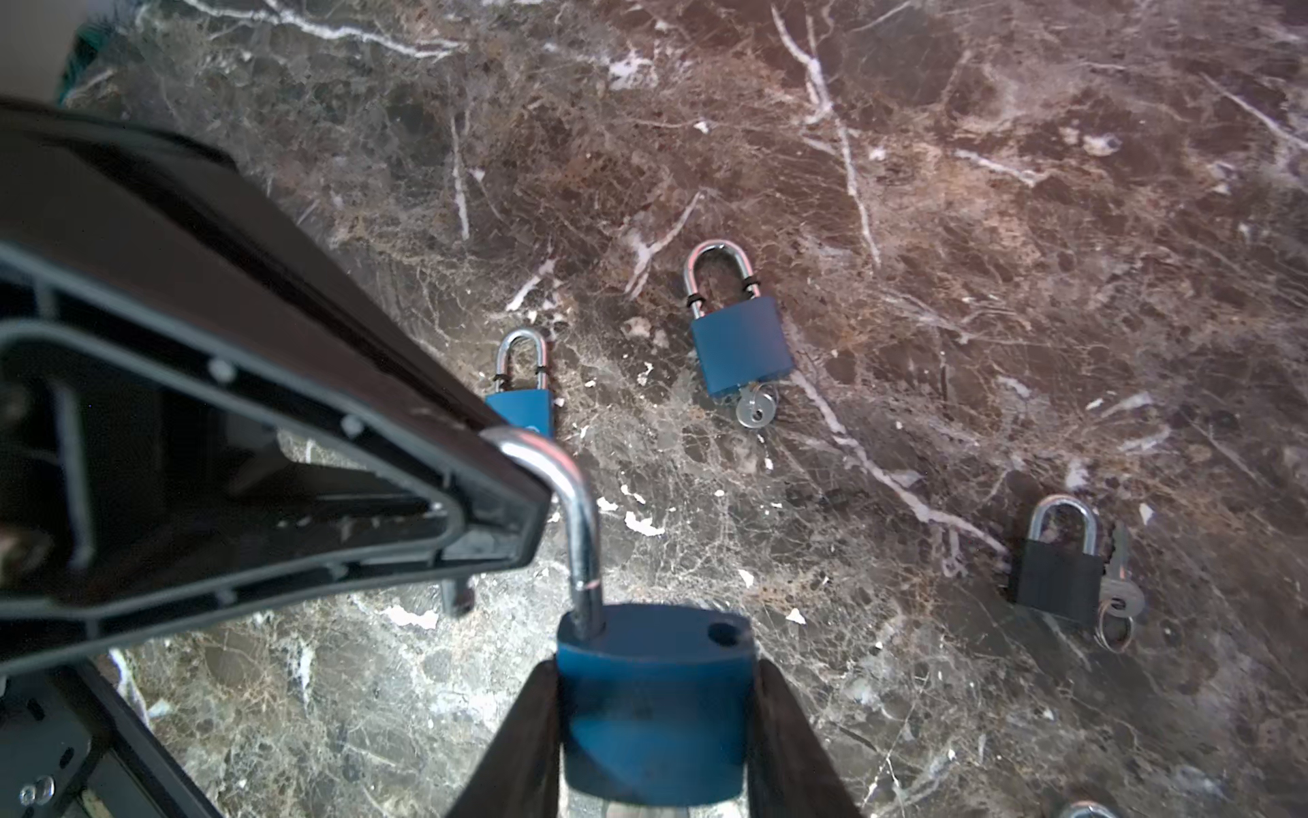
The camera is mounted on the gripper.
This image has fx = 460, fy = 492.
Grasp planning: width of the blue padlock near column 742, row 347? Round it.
4 cm
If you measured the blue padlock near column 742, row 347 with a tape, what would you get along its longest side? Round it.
10 cm
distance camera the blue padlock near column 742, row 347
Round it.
23 cm
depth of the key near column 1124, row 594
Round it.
20 cm
